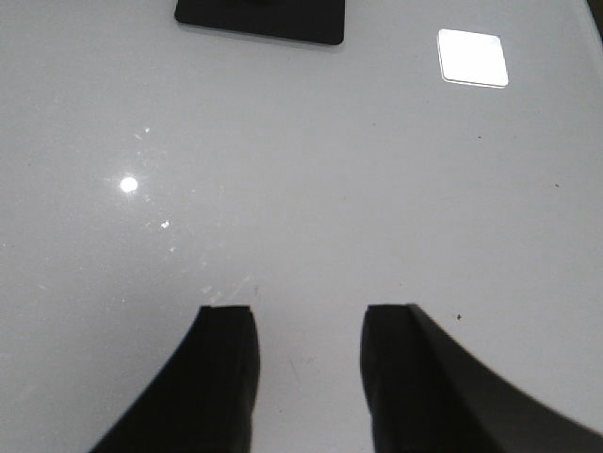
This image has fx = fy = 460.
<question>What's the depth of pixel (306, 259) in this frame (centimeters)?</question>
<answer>35 cm</answer>
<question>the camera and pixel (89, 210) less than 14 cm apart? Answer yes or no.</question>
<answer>no</answer>
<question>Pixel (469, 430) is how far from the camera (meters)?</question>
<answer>0.07 m</answer>
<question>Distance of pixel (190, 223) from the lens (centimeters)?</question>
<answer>35 cm</answer>
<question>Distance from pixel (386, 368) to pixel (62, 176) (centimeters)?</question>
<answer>34 cm</answer>
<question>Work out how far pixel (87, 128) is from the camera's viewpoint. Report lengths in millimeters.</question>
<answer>381 mm</answer>
